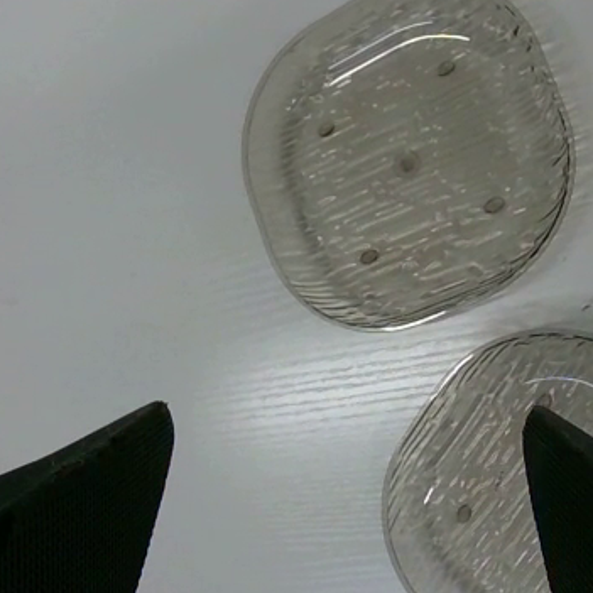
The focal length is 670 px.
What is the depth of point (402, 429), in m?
0.309
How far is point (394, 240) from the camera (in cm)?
30.6
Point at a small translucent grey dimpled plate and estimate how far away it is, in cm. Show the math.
Location: (411, 161)
Edge pixels: (347, 4), (467, 304)
Size in the image = sqrt((467 - 347)**2 + (304 - 4)**2) = 323 px
True size ~ 15.2 cm
Distance = focal length * true size / size in the image = 670 * 15.2 / 323 = 31.5 cm
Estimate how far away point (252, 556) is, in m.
0.343
